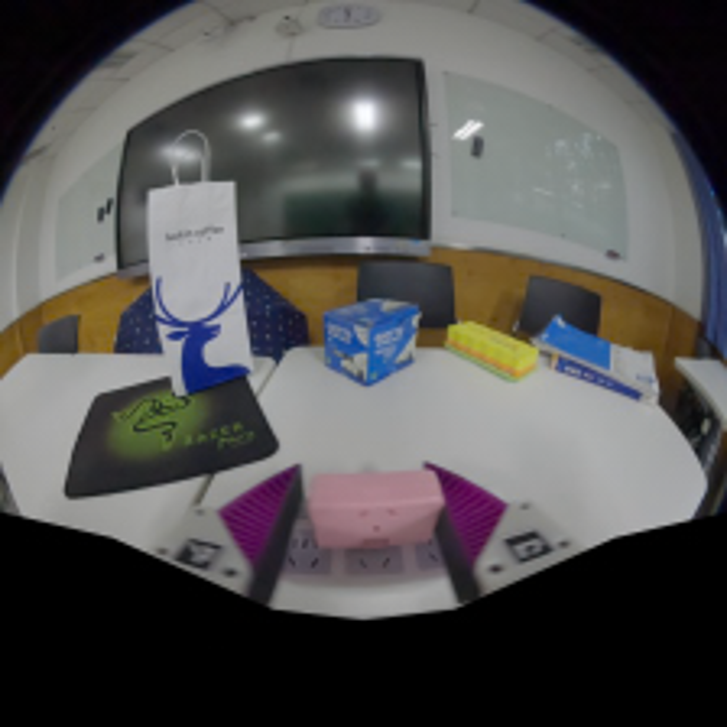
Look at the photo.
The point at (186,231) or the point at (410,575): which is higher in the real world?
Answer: The point at (186,231) is higher.
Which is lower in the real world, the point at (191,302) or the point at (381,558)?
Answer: It's the point at (381,558).
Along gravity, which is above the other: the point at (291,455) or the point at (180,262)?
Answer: It's the point at (180,262).
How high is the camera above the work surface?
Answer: The camera is at 197 mm.
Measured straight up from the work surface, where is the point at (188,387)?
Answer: Its height is 18 mm.
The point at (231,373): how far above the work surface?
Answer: Its height is 17 mm.
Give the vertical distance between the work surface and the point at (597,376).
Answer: It's 16 mm up.
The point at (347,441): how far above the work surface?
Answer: Its height is 0 mm.
